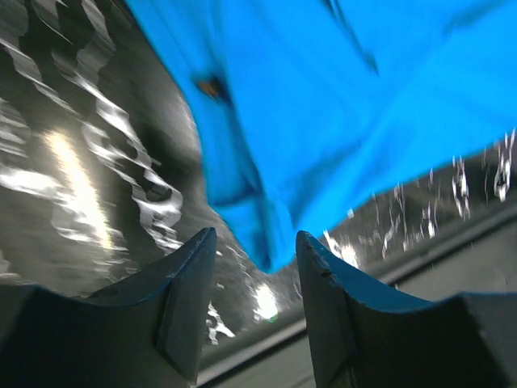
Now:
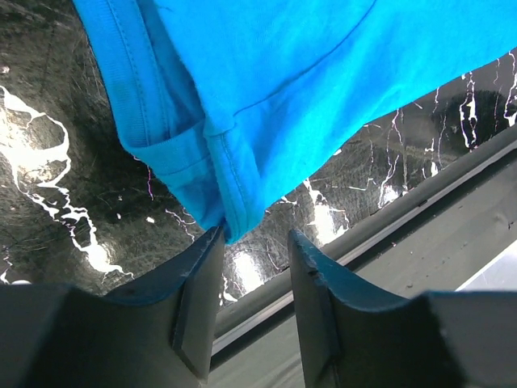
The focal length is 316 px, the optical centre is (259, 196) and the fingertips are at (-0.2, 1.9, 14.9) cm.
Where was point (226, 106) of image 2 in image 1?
[275, 183]
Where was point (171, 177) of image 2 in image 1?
[238, 227]
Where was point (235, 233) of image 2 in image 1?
[274, 265]
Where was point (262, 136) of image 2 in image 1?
[296, 203]
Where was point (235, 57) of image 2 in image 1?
[283, 154]
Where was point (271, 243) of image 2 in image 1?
[294, 277]
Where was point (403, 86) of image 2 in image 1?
[399, 169]
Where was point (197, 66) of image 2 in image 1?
[260, 161]
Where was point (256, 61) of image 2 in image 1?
[296, 156]
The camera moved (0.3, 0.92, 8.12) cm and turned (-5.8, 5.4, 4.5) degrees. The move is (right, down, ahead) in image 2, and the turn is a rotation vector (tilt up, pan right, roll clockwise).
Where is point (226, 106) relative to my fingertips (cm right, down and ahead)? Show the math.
Match in image 1: (275, 183)
Lens distortion: small
Without the rotation = (275, 183) rotated by (5.8, -5.4, -4.5) degrees = (243, 151)
Shift in y = 151 - 106 = 45 px
Pixels from centre = 151 - 196 = -45 px
Depth = (focal length * move down - pixels from centre * move ahead) / shift = (316 * 0.92 - (-45) * 8.12) / 45 = (290.72 - (-365.4)) / 45 = 656.12 / 45 = 14.6 cm
Right of the camera = (x - centre x) * depth / focal length = (226 - 259) * 14.6 / 316 = -1.5 cm
Down from the camera = (y - centre y) * depth / focal length = (106 - 196) * 14.6 / 316 = -4.2 cm
From the fingertips = (right, down, depth) - fingertips = (-1.5, -4.2, 14.6) - (-0.2, 1.9, 14.9) = (-1.3, -6.1, -0.3) cm
Would the fingertips close on that exact spot? no
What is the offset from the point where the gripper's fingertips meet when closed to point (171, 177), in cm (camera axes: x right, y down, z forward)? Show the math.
Match in image 1: (238, 227)
Lens distortion: small
Without the rotation = (238, 227) rotated by (5.8, -5.4, -4.5) degrees = (209, 198)
Shift in x = 209 - 171 = 38 px
Pixels from centre = 209 - 259 = -50 px
Depth = (focal length * move right - pixels from centre * move ahead) / shift = (316 * 0.3 - (-50) * 8.12) / 38 = (94.8 - (-406)) / 38 = 500.8 / 38 = 13.2 cm
Right of the camera = (x - centre x) * depth / focal length = (171 - 259) * 13.2 / 316 = -3.7 cm
Down from the camera = (y - centre y) * depth / focal length = (177 - 196) * 13.2 / 316 = -0.8 cm
From the fingertips = (right, down, depth) - fingertips = (-3.7, -0.8, 13.2) - (-0.2, 1.9, 14.9) = (-3.5, -2.7, -1.7) cm
Would the fingertips close on that exact spot? no
